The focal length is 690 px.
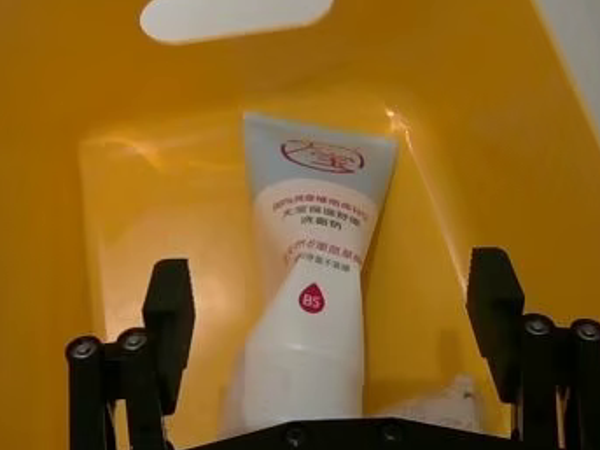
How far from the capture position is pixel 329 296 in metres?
0.273

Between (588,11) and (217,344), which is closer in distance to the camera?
(217,344)

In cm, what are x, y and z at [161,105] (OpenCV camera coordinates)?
(-6.7, -5.8, 33.3)

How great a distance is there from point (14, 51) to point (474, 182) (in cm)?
20.3

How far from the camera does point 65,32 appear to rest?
269 millimetres

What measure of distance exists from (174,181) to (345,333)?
0.399 feet

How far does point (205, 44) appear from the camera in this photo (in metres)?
0.299

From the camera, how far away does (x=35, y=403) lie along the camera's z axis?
23.7 cm

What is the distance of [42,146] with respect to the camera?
296 mm

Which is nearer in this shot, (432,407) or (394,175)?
(432,407)

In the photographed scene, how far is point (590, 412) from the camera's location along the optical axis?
136mm

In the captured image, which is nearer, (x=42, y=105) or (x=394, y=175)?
(x=42, y=105)

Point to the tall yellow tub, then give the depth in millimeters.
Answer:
(21, 105), 272 millimeters

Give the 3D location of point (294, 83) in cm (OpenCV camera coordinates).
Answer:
(-0.3, -7.1, 33.9)

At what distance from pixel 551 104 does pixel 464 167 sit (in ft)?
0.258

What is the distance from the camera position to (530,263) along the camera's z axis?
27.9 cm

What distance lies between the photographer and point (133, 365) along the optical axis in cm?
14.8

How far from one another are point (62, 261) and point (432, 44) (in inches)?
7.53
